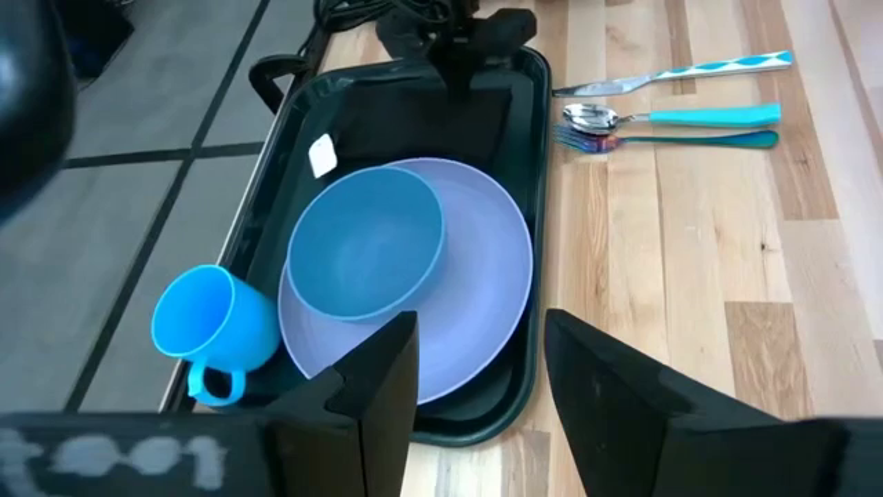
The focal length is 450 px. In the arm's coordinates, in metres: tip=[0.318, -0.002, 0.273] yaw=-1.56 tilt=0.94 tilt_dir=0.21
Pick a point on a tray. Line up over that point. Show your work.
Tray: at (473, 413)
Spot straight below the gripper: (555, 469)
Offset right in the image: about -0.061 m
Offset up in the image: about 0.044 m
Image right, in the arm's axes = (cos(yaw), sin(yaw)) = (cos(-1.56), sin(-1.56)) = (0.011, -1.000)
Image up, in the arm's axes = (-sin(yaw), cos(yaw)) = (1.000, 0.011)
Move = offset right * image right + offset up * image up = -0.061 * (0.011, -1.000) + 0.044 * (1.000, 0.011) = (0.043, 0.061) m
Goal = tip + move = (0.318, -0.002) + (0.043, 0.061) = (0.361, 0.059) m
Distance to move = sqrt(0.043^2 + 0.061^2) = 0.075 m
Lined up before the move (within 0.02 m)? 0.075 >= 0.02, so no
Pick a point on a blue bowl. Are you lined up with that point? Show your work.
Blue bowl: at (366, 246)
Spot straight below the gripper: (555, 469)
Offset right in the image: about -0.160 m
Offset up in the image: about 0.206 m
Image right, in the arm's axes = (cos(yaw), sin(yaw)) = (cos(-1.56), sin(-1.56)) = (0.011, -1.000)
Image up, in the arm's axes = (-sin(yaw), cos(yaw)) = (1.000, 0.011)
Move = offset right * image right + offset up * image up = -0.160 * (0.011, -1.000) + 0.206 * (1.000, 0.011) = (0.204, 0.162) m
Goal = tip + move = (0.318, -0.002) + (0.204, 0.162) = (0.522, 0.160) m
Distance to move = sqrt(0.204^2 + 0.162^2) = 0.260 m
Lined up (within 0.02 m)? 0.260 >= 0.02, so no
